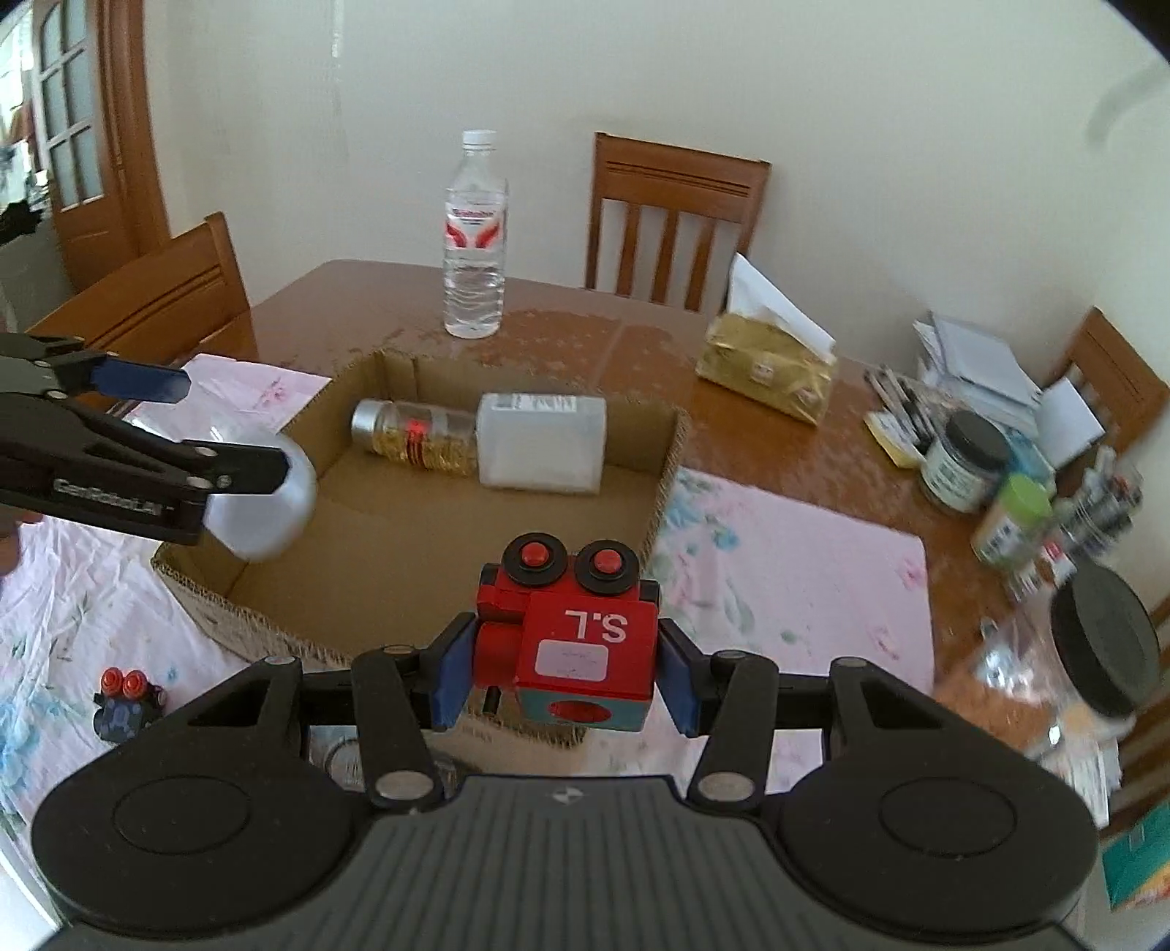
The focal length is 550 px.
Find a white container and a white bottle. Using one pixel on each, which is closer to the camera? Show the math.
White container: pixel (546, 444), depth ~ 35.2 cm
White bottle: pixel (477, 196), depth ~ 45.1 cm
Comparison: 35.2 < 45.1
Closer to the camera: white container
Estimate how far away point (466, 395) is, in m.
0.408
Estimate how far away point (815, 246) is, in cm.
106.7
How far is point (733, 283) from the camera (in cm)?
48.7
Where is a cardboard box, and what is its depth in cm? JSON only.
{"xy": [387, 559], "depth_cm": 33.3}
